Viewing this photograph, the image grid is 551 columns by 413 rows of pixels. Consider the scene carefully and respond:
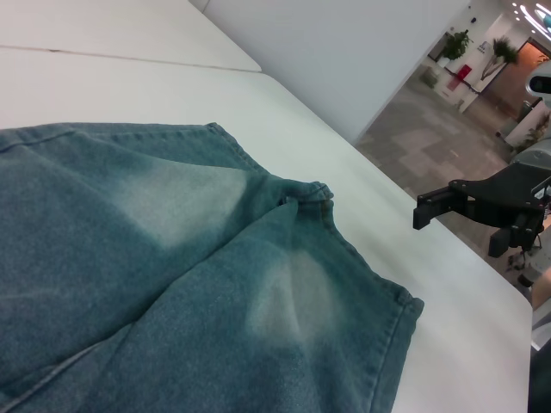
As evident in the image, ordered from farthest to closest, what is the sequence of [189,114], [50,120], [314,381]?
1. [189,114]
2. [50,120]
3. [314,381]

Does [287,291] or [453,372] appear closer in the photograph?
[287,291]

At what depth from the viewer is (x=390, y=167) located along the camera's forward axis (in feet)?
10.84

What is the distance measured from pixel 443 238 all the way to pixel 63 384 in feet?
2.12

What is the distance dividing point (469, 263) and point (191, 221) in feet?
1.62

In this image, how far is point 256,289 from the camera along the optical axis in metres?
0.37

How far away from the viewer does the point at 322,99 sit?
913 mm

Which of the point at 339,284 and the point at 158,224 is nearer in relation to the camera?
the point at 158,224

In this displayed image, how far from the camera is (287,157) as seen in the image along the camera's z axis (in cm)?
68.1

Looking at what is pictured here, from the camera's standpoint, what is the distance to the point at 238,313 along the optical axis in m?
0.35

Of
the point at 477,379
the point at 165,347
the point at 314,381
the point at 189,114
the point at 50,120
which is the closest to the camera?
the point at 165,347

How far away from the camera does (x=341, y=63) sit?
88.2cm

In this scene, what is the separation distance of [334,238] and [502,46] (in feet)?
19.99

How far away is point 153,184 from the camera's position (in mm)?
445

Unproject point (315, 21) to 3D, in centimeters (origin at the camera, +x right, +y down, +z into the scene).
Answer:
(7.7, -31.5, 88.5)

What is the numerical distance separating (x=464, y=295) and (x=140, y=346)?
0.49 metres

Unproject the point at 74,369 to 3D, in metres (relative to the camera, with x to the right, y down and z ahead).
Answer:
(-0.097, 0.080, 0.263)

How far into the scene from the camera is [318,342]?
0.40 meters

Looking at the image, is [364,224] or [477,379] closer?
[477,379]

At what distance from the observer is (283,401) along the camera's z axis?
330 mm

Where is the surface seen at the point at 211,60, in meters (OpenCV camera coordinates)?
(-0.089, -0.226, 0.801)

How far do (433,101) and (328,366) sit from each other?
6219 millimetres

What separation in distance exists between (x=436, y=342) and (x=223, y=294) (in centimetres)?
27.5
